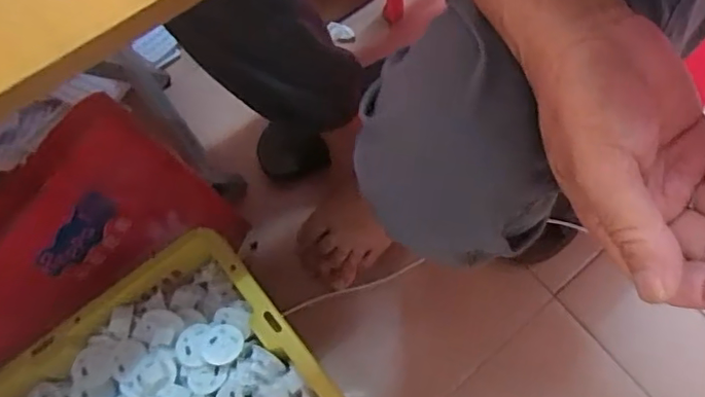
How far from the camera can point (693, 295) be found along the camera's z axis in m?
0.23

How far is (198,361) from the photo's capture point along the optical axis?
50.4 cm

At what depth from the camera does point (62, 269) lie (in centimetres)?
56.0

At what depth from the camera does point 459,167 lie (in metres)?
0.27

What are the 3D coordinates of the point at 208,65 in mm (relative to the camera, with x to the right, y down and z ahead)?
(-139, -133, 591)

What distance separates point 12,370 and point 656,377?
2.051 feet

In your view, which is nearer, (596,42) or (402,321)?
(596,42)

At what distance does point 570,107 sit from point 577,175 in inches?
1.10

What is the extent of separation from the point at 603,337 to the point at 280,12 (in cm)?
51.1

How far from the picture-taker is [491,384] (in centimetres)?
68.1

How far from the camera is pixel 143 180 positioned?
58.2cm

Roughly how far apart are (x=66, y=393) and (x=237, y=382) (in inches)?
5.99

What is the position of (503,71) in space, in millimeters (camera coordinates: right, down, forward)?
(71, -59, 261)

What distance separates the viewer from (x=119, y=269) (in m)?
0.59

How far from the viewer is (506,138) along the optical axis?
0.27 meters

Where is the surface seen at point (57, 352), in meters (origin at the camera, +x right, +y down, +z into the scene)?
(-0.236, 0.123, 0.527)

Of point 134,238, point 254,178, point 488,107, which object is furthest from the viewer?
point 254,178

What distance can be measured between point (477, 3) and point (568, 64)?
7.2 cm

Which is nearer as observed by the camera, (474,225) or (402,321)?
(474,225)

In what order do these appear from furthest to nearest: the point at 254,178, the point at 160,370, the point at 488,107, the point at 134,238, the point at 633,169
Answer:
the point at 254,178
the point at 134,238
the point at 160,370
the point at 488,107
the point at 633,169

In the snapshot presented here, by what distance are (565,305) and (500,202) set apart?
1.531 ft

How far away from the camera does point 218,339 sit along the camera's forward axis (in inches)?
19.69

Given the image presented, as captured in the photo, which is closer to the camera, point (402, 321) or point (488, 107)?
point (488, 107)
